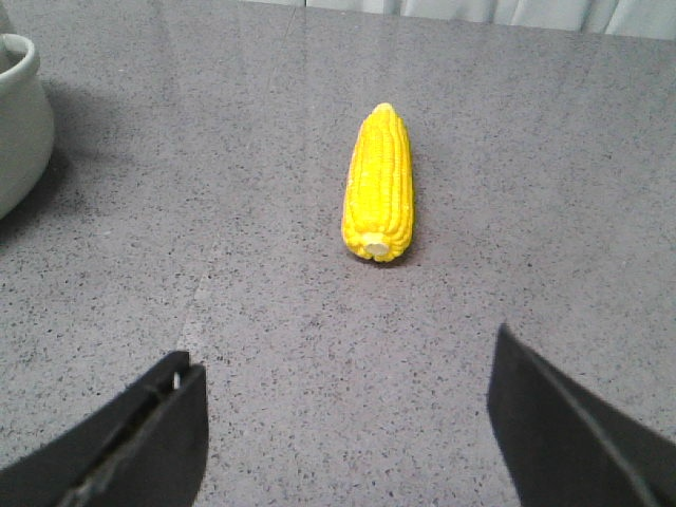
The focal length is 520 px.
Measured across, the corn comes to 4.8 centimetres.
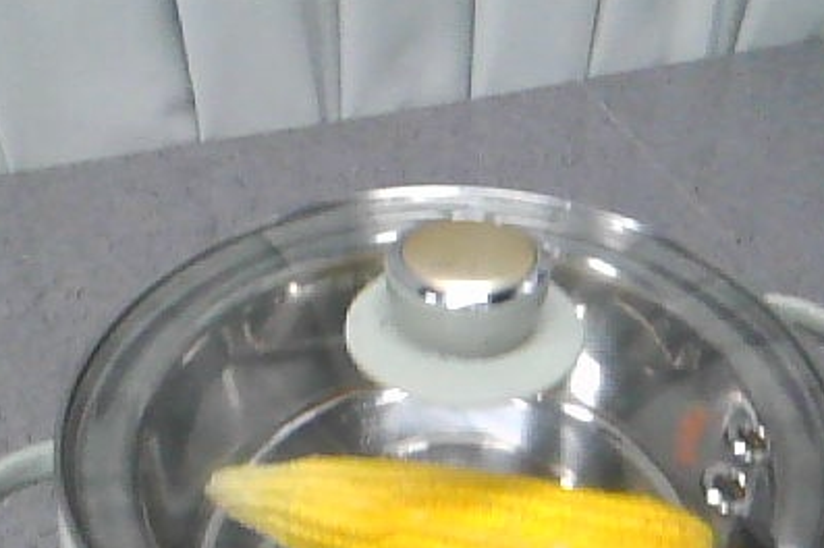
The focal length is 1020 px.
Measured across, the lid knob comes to 4.3 centimetres.
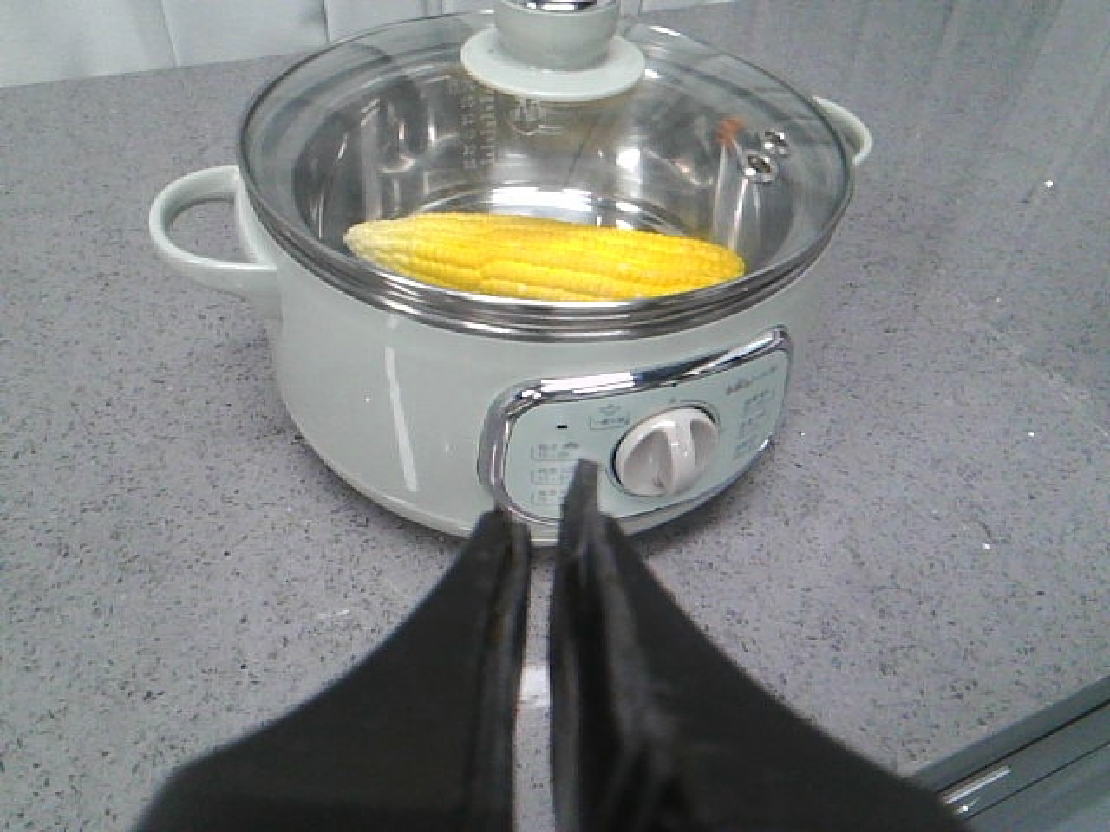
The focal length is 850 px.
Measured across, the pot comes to 23.8 centimetres.
